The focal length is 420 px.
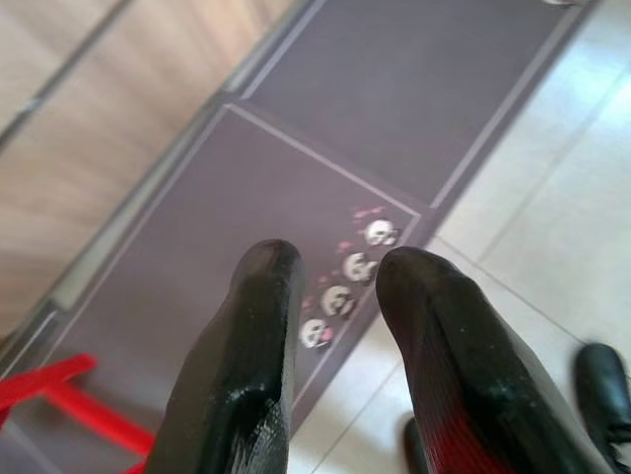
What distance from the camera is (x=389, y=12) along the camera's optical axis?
781mm

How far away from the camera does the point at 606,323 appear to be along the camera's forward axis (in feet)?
2.053

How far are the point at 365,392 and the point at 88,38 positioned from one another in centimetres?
62.8

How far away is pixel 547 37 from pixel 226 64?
572 mm

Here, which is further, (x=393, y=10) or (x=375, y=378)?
(x=393, y=10)

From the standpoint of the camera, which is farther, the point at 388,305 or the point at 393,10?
the point at 393,10

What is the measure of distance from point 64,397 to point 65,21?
52.3 centimetres

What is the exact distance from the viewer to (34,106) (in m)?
0.488

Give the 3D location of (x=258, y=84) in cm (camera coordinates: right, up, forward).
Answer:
(-11.1, 29.4, 78.1)

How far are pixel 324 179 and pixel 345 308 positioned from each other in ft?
0.745

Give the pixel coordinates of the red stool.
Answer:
[50,399]

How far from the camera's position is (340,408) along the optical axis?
0.662 m

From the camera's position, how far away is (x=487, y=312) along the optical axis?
0.223 feet

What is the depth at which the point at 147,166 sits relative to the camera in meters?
0.739

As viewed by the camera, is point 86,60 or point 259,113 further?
point 259,113

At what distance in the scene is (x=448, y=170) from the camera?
2.281ft

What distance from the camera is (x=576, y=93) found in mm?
692

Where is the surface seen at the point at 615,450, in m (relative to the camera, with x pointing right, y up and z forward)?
(0.421, -0.300, 0.576)
